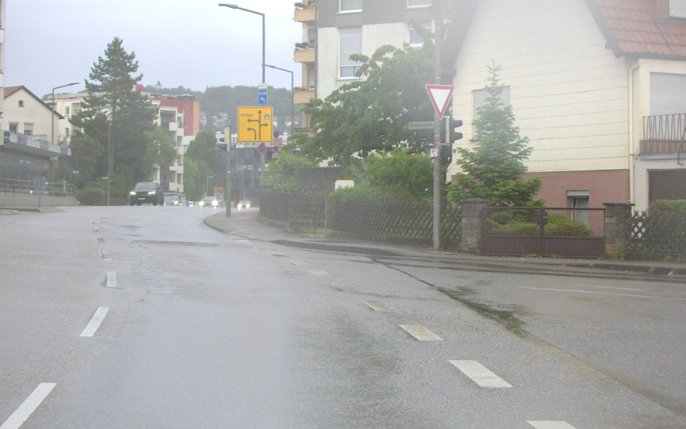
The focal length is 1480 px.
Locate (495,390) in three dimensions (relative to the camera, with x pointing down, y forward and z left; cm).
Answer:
(129, 1096, -113)

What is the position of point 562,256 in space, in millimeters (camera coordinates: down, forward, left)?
(830, 29800, -4418)

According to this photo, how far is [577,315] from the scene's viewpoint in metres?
17.0

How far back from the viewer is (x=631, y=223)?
28.8 metres

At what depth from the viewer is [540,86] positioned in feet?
118

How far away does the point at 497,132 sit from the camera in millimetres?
32243

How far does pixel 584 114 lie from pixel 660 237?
615 centimetres

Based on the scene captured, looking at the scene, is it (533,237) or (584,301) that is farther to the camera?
(533,237)

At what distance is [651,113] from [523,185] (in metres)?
3.42

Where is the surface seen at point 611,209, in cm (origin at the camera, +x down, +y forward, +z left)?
(-11, 2916, -529)

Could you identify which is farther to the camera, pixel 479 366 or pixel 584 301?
pixel 584 301

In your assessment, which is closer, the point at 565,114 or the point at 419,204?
the point at 419,204

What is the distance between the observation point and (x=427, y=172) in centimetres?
3629

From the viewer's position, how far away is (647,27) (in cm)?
3294

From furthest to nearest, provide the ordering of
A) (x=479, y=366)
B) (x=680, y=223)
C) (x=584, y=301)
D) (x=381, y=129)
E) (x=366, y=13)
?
(x=366, y=13)
(x=381, y=129)
(x=680, y=223)
(x=584, y=301)
(x=479, y=366)

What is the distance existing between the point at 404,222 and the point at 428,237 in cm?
93

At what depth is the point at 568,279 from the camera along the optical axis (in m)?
23.3

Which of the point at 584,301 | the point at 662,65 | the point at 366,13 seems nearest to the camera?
the point at 584,301

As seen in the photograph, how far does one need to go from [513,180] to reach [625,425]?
22741 mm

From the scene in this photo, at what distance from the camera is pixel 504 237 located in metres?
30.8

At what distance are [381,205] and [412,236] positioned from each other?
1517 millimetres

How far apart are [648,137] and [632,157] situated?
56cm

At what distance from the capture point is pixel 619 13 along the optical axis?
108ft
